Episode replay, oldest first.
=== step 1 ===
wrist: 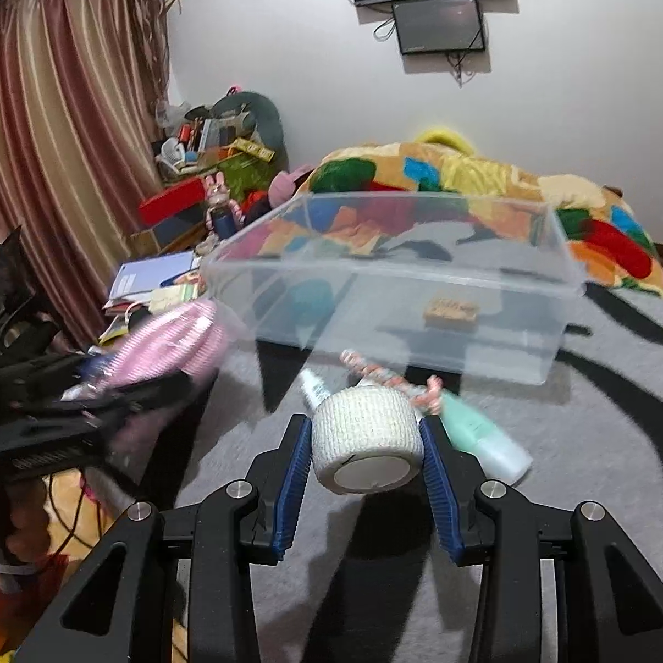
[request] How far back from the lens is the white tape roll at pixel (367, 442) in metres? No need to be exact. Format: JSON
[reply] {"result_m": 0.10}
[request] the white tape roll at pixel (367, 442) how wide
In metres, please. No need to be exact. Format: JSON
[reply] {"result_m": 0.03}
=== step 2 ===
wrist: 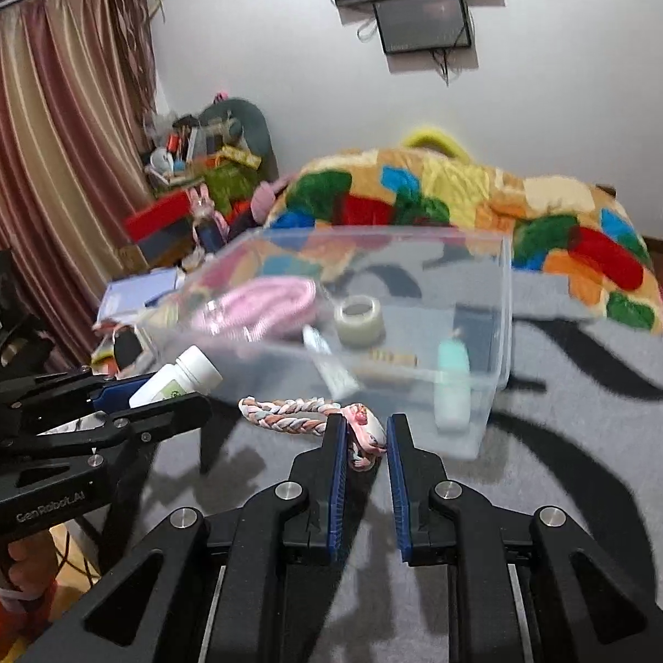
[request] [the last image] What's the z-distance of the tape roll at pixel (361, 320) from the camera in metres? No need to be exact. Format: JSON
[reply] {"result_m": 0.26}
